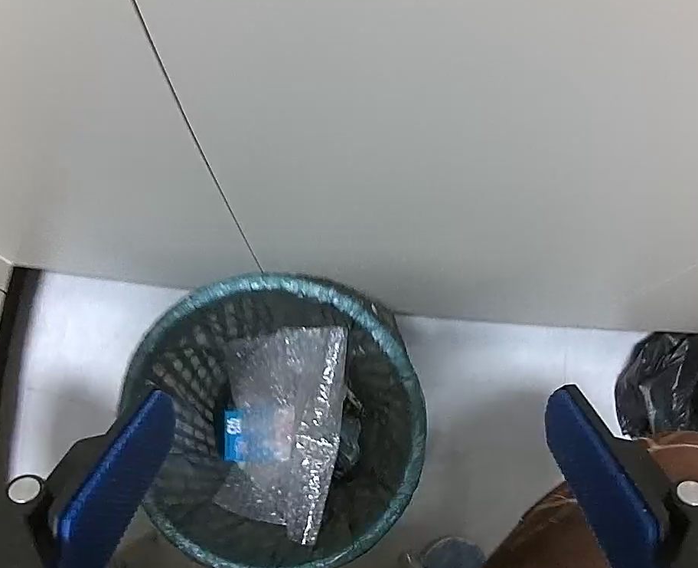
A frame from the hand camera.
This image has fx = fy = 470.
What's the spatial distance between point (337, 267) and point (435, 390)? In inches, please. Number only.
12
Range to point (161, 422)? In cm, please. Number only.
10
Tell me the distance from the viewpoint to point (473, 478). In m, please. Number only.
0.61
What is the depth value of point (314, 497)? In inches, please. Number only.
17
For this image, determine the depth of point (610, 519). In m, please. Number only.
0.07
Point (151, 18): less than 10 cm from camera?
no
